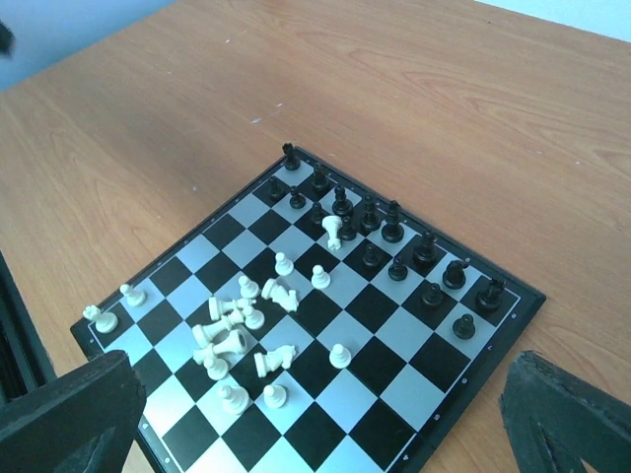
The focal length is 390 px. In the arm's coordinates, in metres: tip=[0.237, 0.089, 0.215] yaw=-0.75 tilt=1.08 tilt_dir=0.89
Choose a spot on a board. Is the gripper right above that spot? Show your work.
Board: at (378, 414)
Spot straight below the gripper: (356, 460)
Error right in the image ≈ 0.016 m
Error up in the image ≈ 0.027 m
Image right, in the arm's axes = (cos(yaw), sin(yaw)) = (cos(-0.75), sin(-0.75)) = (0.732, -0.682)
Image up, in the arm's axes = (-sin(yaw), cos(yaw)) = (0.682, 0.732)
Move = error right × image right + error up × image up = 0.016 × (0.732, -0.682) + 0.027 × (0.682, 0.732) = (0.030, 0.009) m
Target = tip + move = (0.237, 0.089) + (0.030, 0.009) = (0.267, 0.098) m
Distance to move = √(0.030² + 0.009²) = 0.031 m
Lined up (within 0.02 m)? 0.031 ≥ 0.02, so no
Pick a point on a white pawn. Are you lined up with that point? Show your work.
White pawn: at (320, 280)
Spot straight below the gripper: (356, 460)
Error right in the image ≈ -0.024 m
Error up in the image ≈ 0.129 m
Image right, in the arm's axes = (cos(yaw), sin(yaw)) = (cos(-0.75), sin(-0.75)) = (0.732, -0.682)
Image up, in the arm's axes = (-sin(yaw), cos(yaw)) = (0.682, 0.732)
Move = error right × image right + error up × image up = -0.024 × (0.732, -0.682) + 0.129 × (0.682, 0.732) = (0.070, 0.111) m
Target = tip + move = (0.237, 0.089) + (0.070, 0.111) = (0.307, 0.200) m
Distance to move = √(0.070² + 0.111²) = 0.131 m
Lined up (within 0.02 m)? 0.131 ≥ 0.02, so no
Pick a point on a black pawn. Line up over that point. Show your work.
Black pawn: at (463, 327)
Spot straight below the gripper: (356, 460)
Error right in the image ≈ 0.081 m
Error up in the image ≈ 0.082 m
Image right, in the arm's axes = (cos(yaw), sin(yaw)) = (cos(-0.75), sin(-0.75)) = (0.732, -0.682)
Image up, in the arm's axes = (-sin(yaw), cos(yaw)) = (0.682, 0.732)
Move = error right × image right + error up × image up = 0.081 × (0.732, -0.682) + 0.082 × (0.682, 0.732) = (0.115, 0.005) m
Target = tip + move = (0.237, 0.089) + (0.115, 0.005) = (0.352, 0.094) m
Distance to move = √(0.115² + 0.005²) = 0.115 m
Lined up to begin with (within 0.02 m)? 0.115 ≥ 0.02, so no
